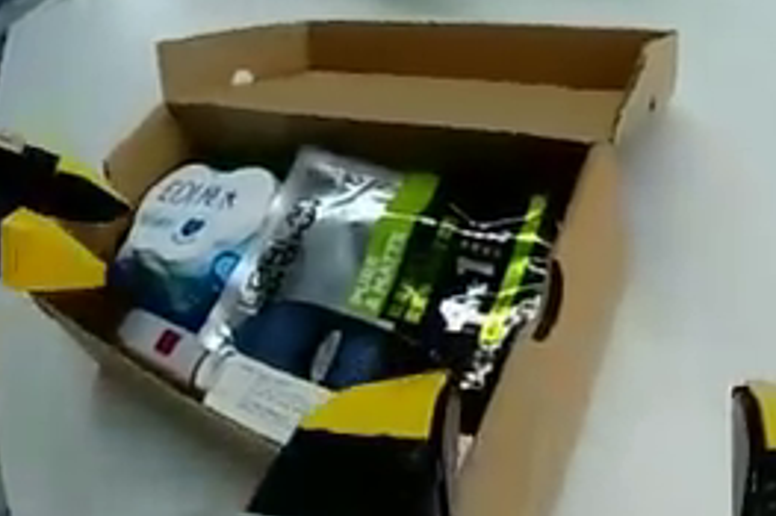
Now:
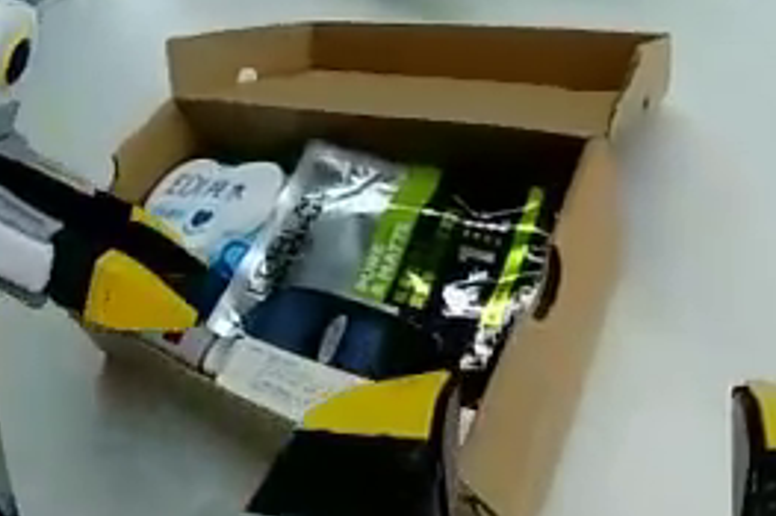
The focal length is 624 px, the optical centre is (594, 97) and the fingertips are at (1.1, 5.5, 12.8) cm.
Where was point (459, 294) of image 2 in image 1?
[457, 309]
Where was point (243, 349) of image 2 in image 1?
[233, 367]
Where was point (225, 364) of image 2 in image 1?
[215, 381]
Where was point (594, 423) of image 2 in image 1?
[599, 436]
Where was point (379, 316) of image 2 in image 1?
[374, 332]
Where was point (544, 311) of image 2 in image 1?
[545, 330]
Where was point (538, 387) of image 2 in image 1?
[539, 407]
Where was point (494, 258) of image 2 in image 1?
[493, 270]
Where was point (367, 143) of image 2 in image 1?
[362, 149]
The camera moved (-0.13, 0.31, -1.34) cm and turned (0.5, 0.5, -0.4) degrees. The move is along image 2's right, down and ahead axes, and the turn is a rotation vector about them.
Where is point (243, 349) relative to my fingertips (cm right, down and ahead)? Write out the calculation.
In image 1: (233, 367)
Lens distortion: too large to triangulate
Depth ≈ 20.8 cm
Right of the camera ≈ -14.2 cm
Down from the camera ≈ 10.2 cm
Offset = (right, down, depth) − fingertips = (-14.2, 10.2, 20.8) − (1.1, 5.5, 12.8) = (-15.3, 4.7, 8.0) cm
Between the fingers? no
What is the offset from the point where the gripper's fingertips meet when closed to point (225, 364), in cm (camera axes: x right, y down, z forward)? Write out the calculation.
In image 1: (215, 381)
Lens distortion: too large to triangulate
Depth ≈ 20.2 cm
Right of the camera ≈ -14.8 cm
Down from the camera ≈ 10.7 cm
Offset = (right, down, depth) − fingertips = (-14.8, 10.7, 20.2) − (1.1, 5.5, 12.8) = (-15.9, 5.2, 7.4) cm
Between the fingers? no
